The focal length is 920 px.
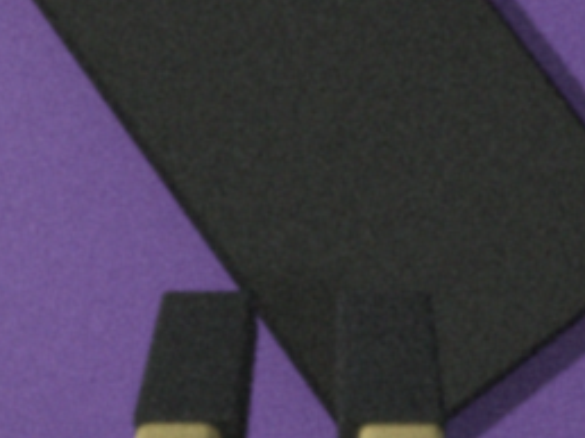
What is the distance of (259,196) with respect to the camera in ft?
0.554

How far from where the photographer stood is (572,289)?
168 millimetres

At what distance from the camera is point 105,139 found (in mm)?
178

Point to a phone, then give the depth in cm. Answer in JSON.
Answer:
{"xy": [293, 35], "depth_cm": 17.2}

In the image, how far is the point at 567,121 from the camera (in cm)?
17.2

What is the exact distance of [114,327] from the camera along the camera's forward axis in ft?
0.572

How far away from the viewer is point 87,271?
0.175m

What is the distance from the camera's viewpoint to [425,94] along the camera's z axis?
0.172 metres

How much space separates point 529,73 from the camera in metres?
0.172

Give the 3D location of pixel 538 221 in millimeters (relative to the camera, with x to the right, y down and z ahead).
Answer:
(46, 0, 170)
